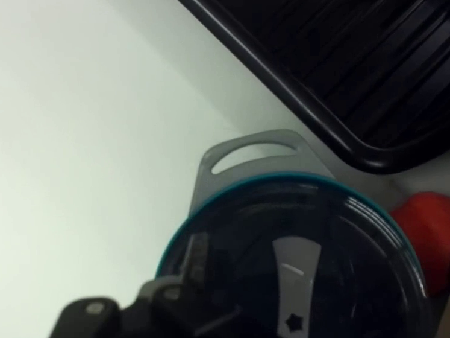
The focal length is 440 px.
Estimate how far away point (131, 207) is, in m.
0.267
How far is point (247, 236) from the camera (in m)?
0.174
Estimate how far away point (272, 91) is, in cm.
24.9
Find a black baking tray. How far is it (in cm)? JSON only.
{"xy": [385, 54], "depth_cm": 27.2}
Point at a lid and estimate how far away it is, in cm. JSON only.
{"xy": [311, 259], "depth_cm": 17.3}
